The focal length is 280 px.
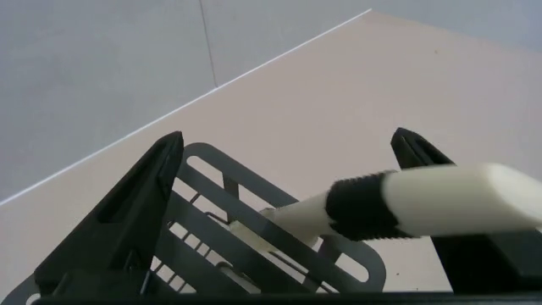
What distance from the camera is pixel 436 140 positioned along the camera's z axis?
38.9cm

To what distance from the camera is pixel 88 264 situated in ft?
0.213

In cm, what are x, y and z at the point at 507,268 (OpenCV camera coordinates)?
(5.7, 2.7, 6.6)

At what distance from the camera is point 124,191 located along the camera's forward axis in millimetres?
87

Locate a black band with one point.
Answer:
[366, 207]

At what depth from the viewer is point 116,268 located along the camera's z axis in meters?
0.069

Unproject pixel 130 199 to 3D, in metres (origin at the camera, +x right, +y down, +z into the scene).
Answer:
(-0.043, 0.013, 0.086)

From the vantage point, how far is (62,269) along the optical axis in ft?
0.211

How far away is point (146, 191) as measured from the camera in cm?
8.8

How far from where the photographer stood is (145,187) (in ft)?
0.291

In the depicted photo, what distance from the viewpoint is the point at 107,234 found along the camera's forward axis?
0.072 meters
